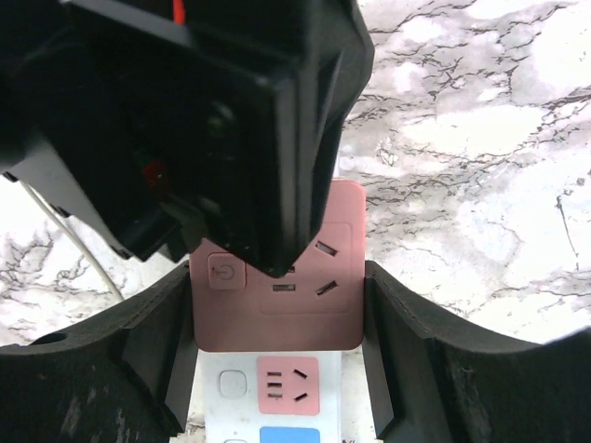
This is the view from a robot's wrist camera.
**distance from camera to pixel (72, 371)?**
6.0 centimeters

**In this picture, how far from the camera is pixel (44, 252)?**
24.1 centimeters

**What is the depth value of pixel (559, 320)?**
20.9 centimeters

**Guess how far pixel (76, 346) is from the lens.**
6.7 centimeters

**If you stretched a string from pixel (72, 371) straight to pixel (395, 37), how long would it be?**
21.3 centimeters

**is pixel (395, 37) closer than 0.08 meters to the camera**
no

